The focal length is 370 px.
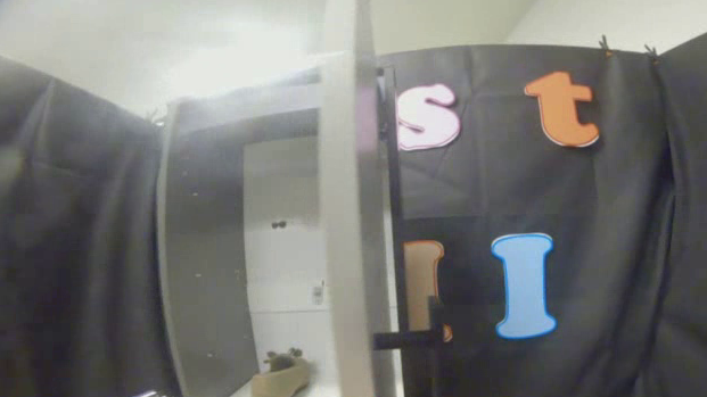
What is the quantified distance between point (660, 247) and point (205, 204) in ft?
3.151

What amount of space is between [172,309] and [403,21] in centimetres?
193.2

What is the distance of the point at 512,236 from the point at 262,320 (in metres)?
0.608

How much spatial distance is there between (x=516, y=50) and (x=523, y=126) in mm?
265

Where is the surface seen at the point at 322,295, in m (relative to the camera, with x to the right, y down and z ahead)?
(-0.071, 0.237, 0.787)

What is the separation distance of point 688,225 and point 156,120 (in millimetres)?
1688

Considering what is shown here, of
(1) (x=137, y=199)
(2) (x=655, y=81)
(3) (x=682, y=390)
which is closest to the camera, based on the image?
(3) (x=682, y=390)

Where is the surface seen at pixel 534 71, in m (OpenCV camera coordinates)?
(0.419, -0.399, 0.820)

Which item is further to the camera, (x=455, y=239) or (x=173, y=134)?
(x=455, y=239)

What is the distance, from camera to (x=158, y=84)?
1.381 metres

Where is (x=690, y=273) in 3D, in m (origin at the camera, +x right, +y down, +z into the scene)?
(0.715, 0.131, 0.547)

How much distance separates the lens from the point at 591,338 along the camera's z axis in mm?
660

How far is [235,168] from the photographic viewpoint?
79.2 cm

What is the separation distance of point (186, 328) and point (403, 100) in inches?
29.55

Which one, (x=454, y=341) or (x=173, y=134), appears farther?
(x=454, y=341)

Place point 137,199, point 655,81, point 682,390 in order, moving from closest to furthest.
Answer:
point 682,390
point 655,81
point 137,199

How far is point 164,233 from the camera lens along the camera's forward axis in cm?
53.1

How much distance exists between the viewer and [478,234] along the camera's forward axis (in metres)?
0.804

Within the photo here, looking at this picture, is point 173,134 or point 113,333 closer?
point 173,134

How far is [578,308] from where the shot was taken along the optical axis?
0.690 meters

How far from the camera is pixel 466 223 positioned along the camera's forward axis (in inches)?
32.21

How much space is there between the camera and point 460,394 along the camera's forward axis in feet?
2.481

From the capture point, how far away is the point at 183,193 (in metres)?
0.591
